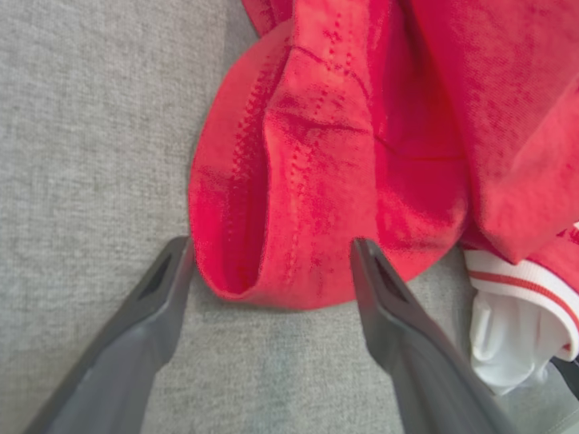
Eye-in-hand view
Q1. What's the camera's distance to the point at (65, 232) (m)? Answer in JSON.
A1. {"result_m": 0.081}

Q2. Work out which of the point at (569, 197) and the point at (9, 253) is closer to the camera. Answer in JSON.
A2. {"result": "point at (9, 253)"}

Q3. Which one's nearer, the point at (361, 423) or the point at (41, 222)? Answer in JSON.
A3. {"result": "point at (41, 222)"}

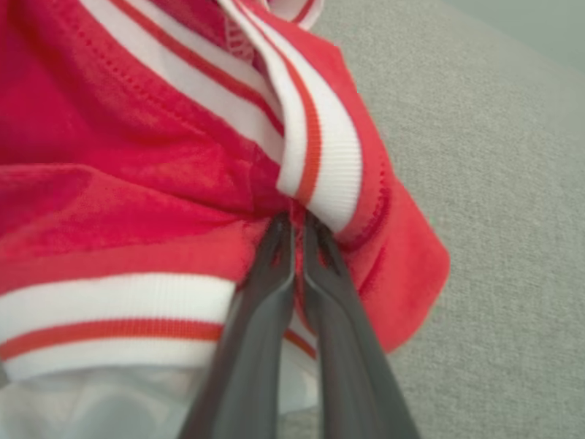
Q4. What's the camera's distance to the point at (388, 71) (m)? Answer in JSON.
A4. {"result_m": 0.182}

Q5. Work out which of the point at (420, 6) and the point at (517, 438) is closer to the camera. Answer in JSON.
A5. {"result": "point at (517, 438)"}

Q6. Which one's nearer, the point at (464, 87) or the point at (494, 399)? Answer in JSON.
A6. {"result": "point at (494, 399)"}

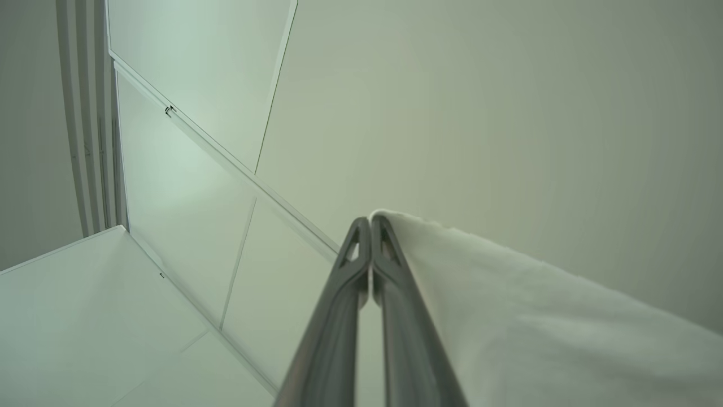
Q7. What's the camera's distance to the point at (510, 107) (m)? Answer in JSON.
A7. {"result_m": 0.423}

Q8. Work out which of the point at (578, 181) and the point at (654, 57) is closer to the camera. Answer in JSON.
A8. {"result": "point at (654, 57)"}

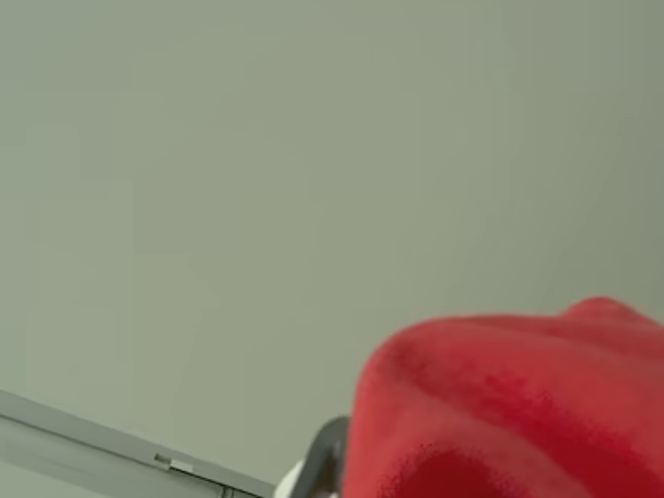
Q9. What's the camera's distance to the point at (246, 16) (m)? Answer in JSON.
A9. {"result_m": 0.483}

